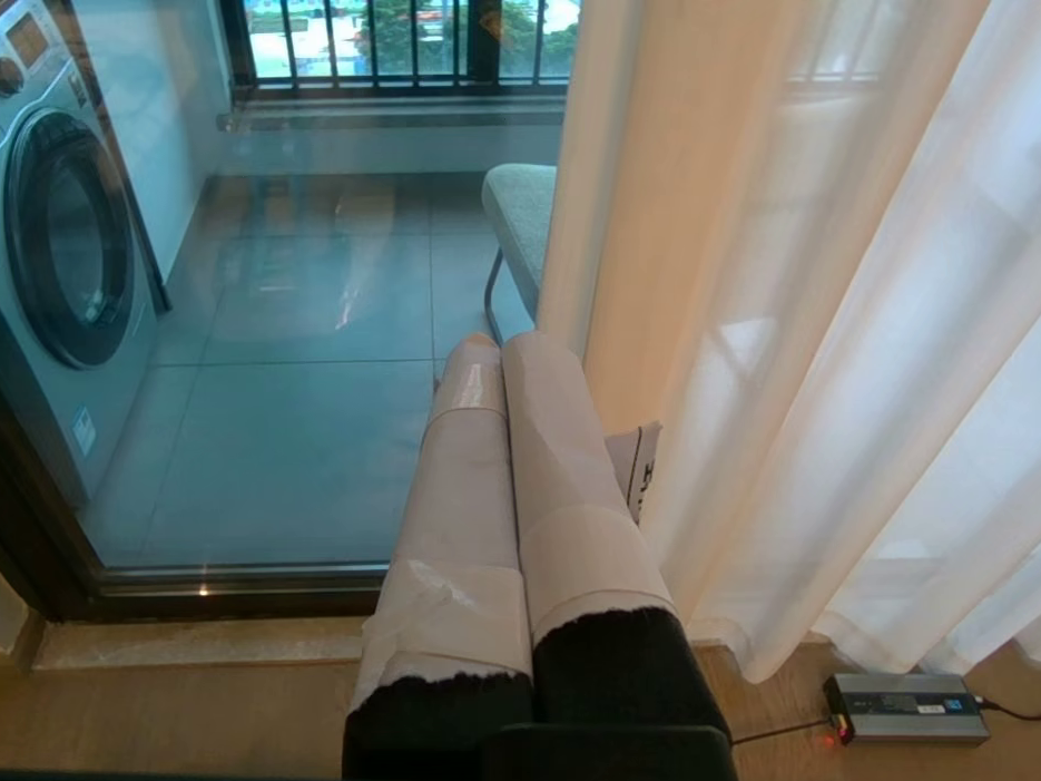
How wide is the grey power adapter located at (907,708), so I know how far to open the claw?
10.6 cm.
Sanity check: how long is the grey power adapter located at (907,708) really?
24.1 cm.
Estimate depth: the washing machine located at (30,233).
79.0 cm.
